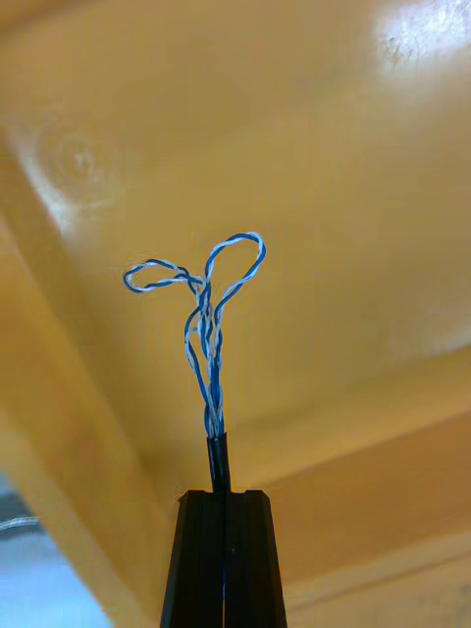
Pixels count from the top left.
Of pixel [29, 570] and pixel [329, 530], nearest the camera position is pixel [329, 530].
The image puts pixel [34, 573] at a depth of 0.25 m.
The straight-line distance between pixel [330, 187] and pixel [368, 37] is 0.06 m.
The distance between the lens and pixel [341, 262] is 0.20 m.
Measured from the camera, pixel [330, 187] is 0.19 m away.
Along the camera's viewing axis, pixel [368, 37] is 0.17 m out.
